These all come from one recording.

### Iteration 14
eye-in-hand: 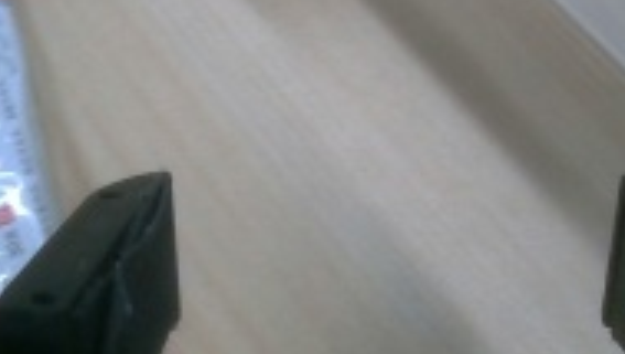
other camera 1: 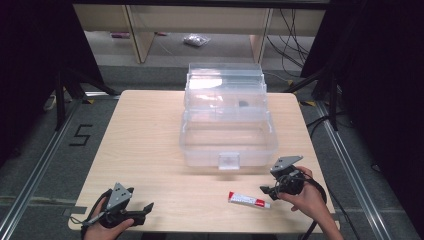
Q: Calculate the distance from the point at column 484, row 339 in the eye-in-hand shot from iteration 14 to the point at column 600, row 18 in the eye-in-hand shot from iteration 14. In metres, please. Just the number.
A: 0.081
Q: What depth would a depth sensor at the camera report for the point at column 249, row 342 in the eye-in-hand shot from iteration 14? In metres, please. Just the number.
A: 0.143

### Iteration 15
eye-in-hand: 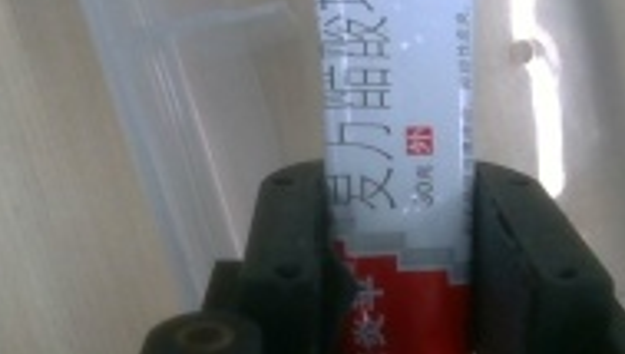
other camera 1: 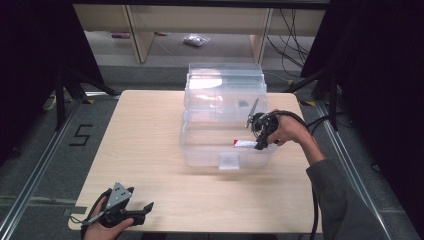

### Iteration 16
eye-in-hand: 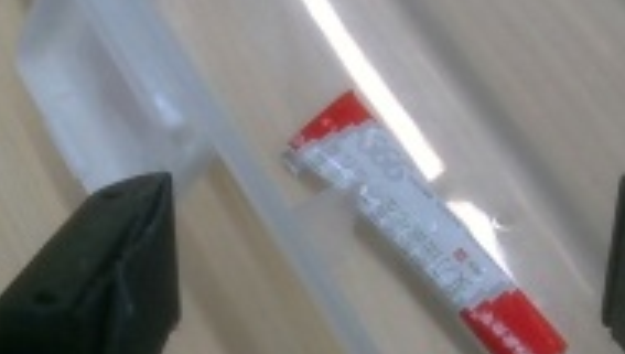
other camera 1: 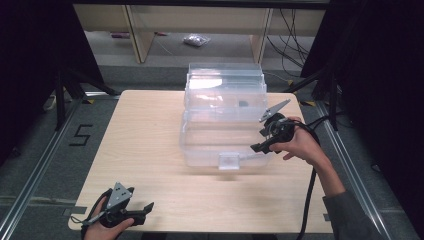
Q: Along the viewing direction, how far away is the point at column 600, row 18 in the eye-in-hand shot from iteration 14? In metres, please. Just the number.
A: 0.167
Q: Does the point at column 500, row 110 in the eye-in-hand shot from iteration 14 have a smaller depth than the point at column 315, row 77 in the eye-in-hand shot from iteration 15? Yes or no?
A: yes
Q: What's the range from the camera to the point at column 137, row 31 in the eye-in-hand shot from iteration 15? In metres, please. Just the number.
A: 0.190
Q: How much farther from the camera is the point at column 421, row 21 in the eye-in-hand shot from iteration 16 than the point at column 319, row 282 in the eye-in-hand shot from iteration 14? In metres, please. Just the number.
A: 0.122
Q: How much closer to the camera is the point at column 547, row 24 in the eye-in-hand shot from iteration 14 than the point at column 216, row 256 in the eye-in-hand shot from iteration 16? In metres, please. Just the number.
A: 0.081
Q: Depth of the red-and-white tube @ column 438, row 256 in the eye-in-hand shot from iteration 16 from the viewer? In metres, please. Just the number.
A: 0.234
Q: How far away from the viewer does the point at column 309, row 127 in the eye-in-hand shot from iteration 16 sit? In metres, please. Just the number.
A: 0.248
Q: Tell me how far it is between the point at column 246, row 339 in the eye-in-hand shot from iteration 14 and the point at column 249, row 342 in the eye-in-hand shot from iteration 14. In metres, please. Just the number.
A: 0.001
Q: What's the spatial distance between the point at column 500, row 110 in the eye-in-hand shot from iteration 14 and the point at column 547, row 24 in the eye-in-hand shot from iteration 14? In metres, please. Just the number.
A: 0.025
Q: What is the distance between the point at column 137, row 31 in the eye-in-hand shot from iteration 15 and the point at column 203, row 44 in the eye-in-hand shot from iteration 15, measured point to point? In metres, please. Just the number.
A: 0.018
